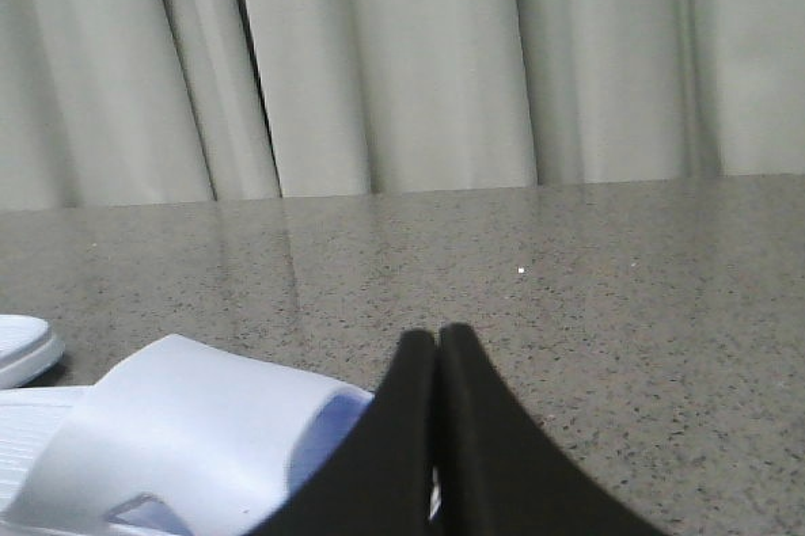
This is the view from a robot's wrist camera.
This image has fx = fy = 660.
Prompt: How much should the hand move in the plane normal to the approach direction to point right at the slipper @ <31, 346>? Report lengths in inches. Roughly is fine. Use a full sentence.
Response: Aligning the claw with the slipper @ <31, 346> in the end effector's frame takes 8 inches left and 5 inches down.

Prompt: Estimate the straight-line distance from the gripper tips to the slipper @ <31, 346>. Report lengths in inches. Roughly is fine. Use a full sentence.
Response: The slipper @ <31, 346> is located 13 inches from the end effector's fingertips.

